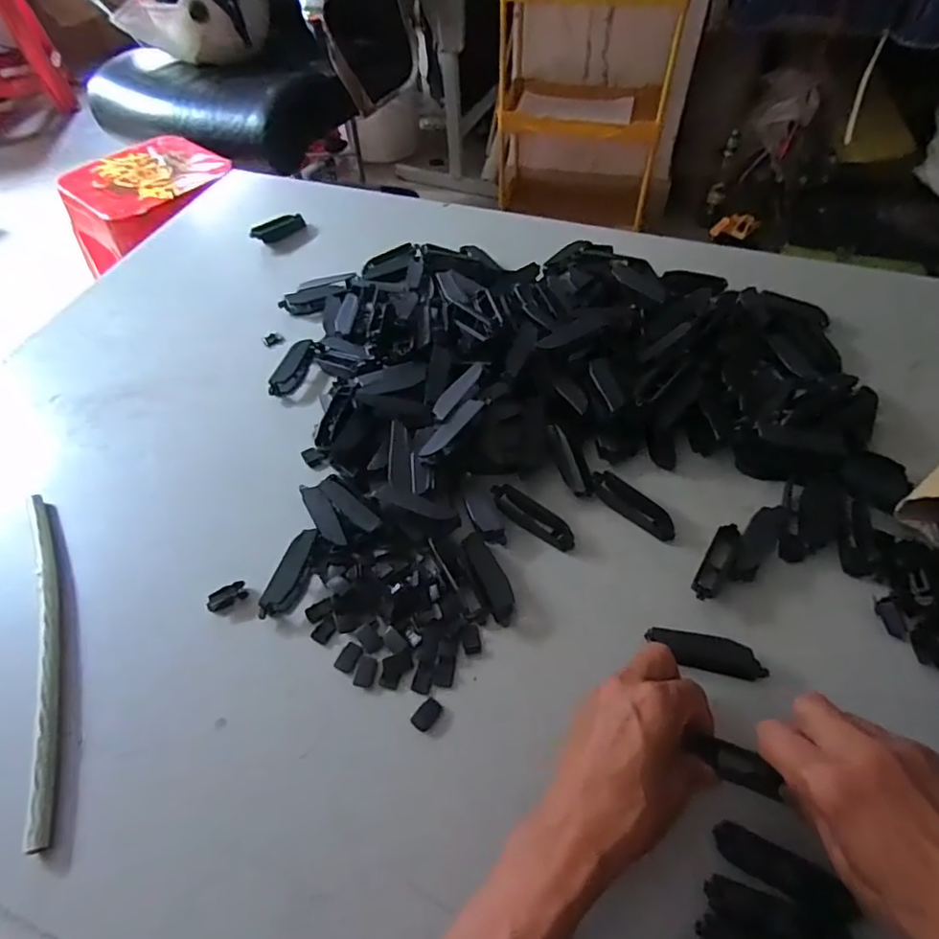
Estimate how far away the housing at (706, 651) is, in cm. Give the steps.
Opposite edges: (645, 638), (761, 665)
Actual size ≈ 8.0 cm
Size in pixels = √((761 - 645)² + (665 - 638)²) = 119 px
Focal length ≈ 570 px
Depth = focal length · actual size / size in pixels = 570 · 8.0 / 119 = 38.3 cm
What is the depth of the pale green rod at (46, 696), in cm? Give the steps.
Opposite edges: (46, 504), (39, 853)
Actual size ≈ 24.5 cm
Size in pixels = √((46 - 39)² + (853 - 504)²) = 349 px
Depth = focal length · actual size / size in pixels = 570 · 24.5 / 349 = 40.0 cm
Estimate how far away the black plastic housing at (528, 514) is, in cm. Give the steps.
Opposite edges: (491, 489), (574, 545)
Actual size ≈ 7.9 cm
Size in pixels = √((574 - 491)² + (545 - 489)²) = 100 px
Depth = focal length · actual size / size in pixels = 570 · 7.9 / 100 = 45.0 cm
